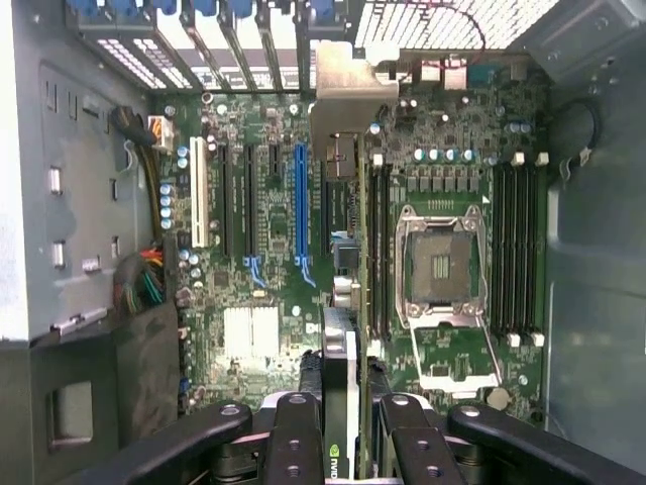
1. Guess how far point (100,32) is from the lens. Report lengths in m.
The camera sees point (100,32) at a depth of 0.216 m.
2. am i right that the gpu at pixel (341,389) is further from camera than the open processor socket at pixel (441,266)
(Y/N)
N
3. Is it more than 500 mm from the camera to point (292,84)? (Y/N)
N
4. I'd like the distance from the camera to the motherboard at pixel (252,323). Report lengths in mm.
The motherboard at pixel (252,323) has a depth from the camera of 329 mm.
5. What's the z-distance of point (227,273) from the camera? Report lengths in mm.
The estimated depth of point (227,273) from the camera is 328 mm.
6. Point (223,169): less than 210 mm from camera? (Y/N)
N
